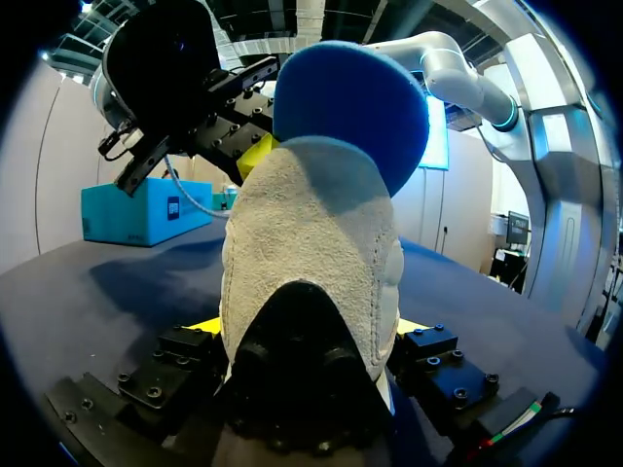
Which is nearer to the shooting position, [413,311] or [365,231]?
[365,231]

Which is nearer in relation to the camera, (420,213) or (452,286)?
(452,286)

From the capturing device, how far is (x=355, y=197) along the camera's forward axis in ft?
0.222

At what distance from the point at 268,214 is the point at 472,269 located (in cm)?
41.7

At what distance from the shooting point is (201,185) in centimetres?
56.8

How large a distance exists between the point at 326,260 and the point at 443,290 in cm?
24.9

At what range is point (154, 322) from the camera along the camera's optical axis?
0.128 m

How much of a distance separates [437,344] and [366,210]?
61 mm

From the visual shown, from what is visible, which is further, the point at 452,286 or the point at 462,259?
the point at 462,259

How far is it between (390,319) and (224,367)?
7.3 cm

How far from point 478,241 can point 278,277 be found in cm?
294.3

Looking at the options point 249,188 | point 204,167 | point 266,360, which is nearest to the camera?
point 266,360

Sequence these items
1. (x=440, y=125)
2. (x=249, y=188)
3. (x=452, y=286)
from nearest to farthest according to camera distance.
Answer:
1. (x=249, y=188)
2. (x=452, y=286)
3. (x=440, y=125)

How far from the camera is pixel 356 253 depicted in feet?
0.211

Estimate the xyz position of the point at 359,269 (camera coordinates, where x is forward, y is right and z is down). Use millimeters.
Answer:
(63, 16, 10)

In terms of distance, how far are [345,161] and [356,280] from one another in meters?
0.040

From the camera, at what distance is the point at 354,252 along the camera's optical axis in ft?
0.211

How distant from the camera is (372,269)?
65 millimetres

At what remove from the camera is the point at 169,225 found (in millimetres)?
399

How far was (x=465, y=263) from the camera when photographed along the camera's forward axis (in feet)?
6.867

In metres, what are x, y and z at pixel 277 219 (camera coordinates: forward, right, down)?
(0.067, -0.010, -0.006)

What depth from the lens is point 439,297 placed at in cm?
21.1

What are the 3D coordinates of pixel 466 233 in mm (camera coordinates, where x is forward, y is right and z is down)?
(2026, 1960, -67)
